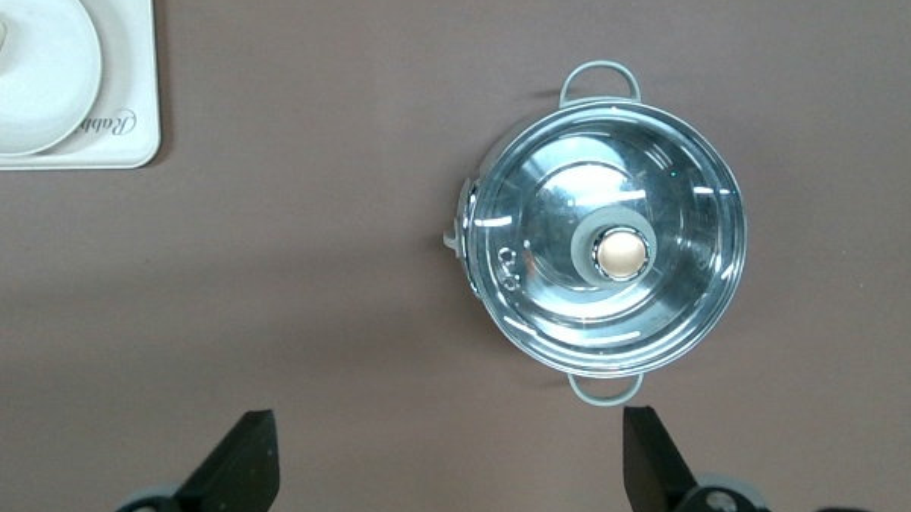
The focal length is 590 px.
Question: I want to know the distance between the gripper fingertips and the lidded steel pot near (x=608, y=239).
(A) 0.178m (B) 0.313m
Answer: B

